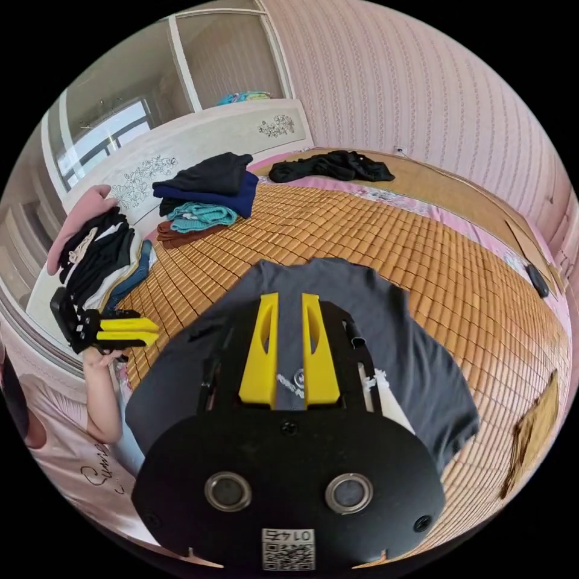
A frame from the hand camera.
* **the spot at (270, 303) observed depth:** 4.2 in.
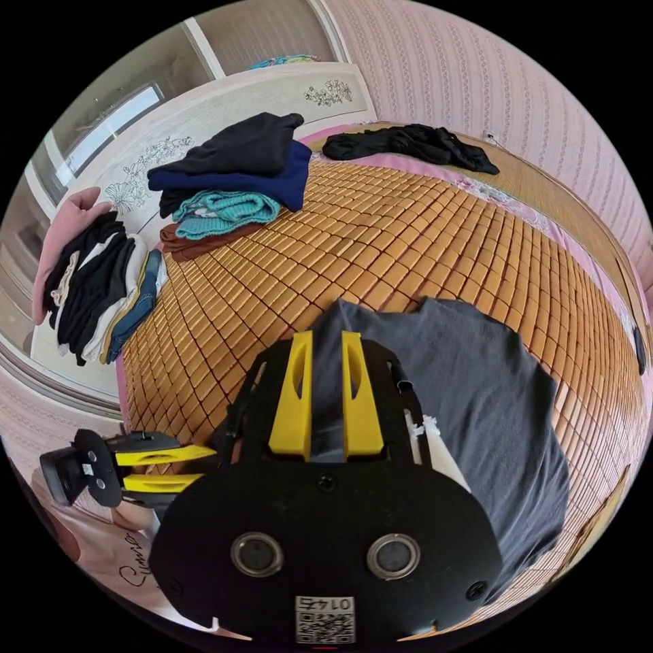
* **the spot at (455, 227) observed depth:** 9.5 in.
